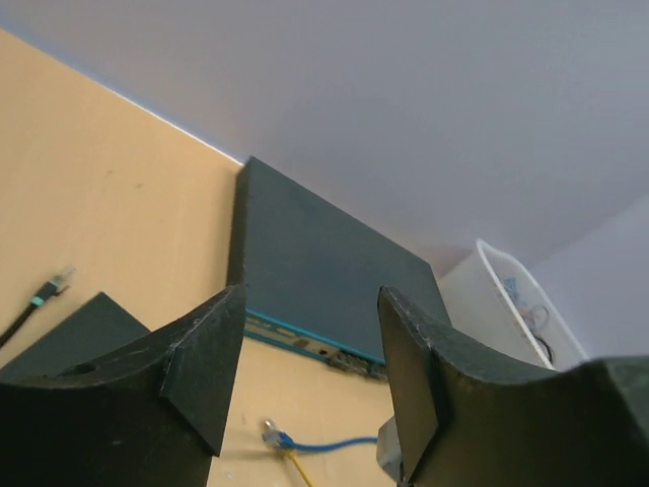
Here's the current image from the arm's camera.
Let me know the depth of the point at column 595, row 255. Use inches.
34.2in
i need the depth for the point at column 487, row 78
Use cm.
58.8cm
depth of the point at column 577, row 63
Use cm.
58.5cm
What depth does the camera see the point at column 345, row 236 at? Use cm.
64.6cm
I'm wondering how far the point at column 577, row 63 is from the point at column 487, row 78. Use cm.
13.6cm
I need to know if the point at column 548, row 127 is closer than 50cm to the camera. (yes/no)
No
